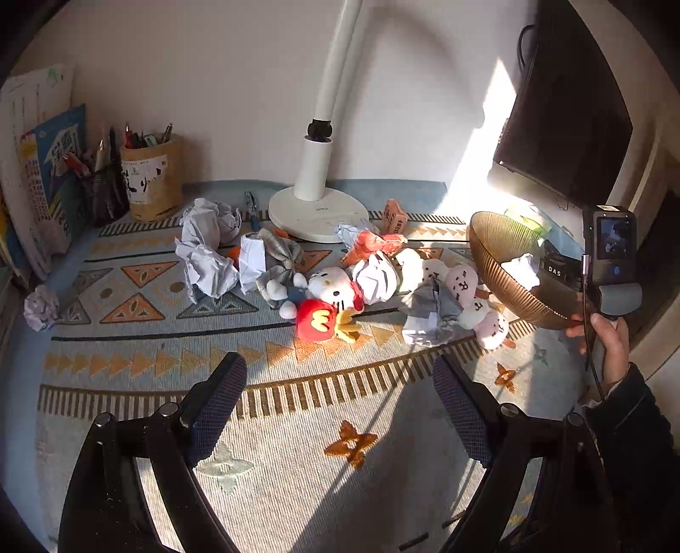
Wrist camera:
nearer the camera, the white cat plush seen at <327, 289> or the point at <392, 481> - the point at <392, 481>
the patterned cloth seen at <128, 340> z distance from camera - 19.1 cm
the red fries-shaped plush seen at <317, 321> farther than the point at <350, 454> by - 5.4 cm
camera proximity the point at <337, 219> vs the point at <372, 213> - the point at <337, 219>
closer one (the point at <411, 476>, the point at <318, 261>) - the point at <411, 476>
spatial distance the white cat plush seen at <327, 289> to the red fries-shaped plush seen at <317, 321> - 3.4 cm
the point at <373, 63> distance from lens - 32.2 cm
